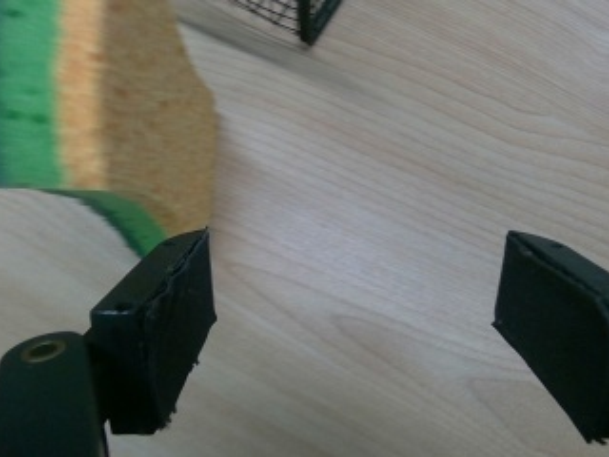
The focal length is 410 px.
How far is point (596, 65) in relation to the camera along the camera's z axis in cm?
20.2

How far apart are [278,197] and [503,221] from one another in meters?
0.100

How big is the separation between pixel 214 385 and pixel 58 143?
111 mm

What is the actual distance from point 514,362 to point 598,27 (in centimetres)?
17.8

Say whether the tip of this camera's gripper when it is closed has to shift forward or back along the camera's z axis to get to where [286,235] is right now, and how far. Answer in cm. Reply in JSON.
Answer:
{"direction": "forward", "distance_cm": 6.7}

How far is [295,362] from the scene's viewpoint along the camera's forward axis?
0.541 ft

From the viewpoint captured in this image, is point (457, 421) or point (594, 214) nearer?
point (457, 421)

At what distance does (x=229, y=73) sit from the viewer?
0.656ft

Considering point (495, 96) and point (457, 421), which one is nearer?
point (457, 421)

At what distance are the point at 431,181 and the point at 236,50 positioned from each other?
0.372 feet

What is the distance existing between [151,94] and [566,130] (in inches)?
7.30

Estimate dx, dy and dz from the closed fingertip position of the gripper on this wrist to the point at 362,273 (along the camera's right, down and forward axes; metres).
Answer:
(0.012, 0.010, 0.062)

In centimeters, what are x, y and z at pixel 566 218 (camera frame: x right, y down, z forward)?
(11.8, -0.5, 18.1)

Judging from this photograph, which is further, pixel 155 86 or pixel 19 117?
pixel 155 86

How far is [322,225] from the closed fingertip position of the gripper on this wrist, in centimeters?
6.9

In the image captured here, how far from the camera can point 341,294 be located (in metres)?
0.172

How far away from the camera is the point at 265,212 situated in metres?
0.182

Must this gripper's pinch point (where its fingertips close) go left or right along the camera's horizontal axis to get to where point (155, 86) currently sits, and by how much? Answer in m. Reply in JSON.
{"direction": "left", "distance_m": 0.053}

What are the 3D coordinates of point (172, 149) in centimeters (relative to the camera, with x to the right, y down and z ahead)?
(-4.0, -2.4, 12.8)

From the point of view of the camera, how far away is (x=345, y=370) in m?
0.164

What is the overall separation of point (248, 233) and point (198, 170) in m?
0.036

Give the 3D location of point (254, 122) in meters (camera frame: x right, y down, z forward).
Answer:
(-0.023, -0.049, 0.193)

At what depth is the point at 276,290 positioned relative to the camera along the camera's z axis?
0.173 meters

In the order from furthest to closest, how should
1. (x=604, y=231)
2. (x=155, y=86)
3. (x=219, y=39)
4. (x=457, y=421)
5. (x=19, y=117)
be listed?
(x=219, y=39) → (x=604, y=231) → (x=457, y=421) → (x=155, y=86) → (x=19, y=117)

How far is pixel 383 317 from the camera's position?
16.9 centimetres

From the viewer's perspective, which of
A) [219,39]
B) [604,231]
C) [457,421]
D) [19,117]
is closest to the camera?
[19,117]

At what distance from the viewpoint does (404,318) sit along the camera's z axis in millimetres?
169
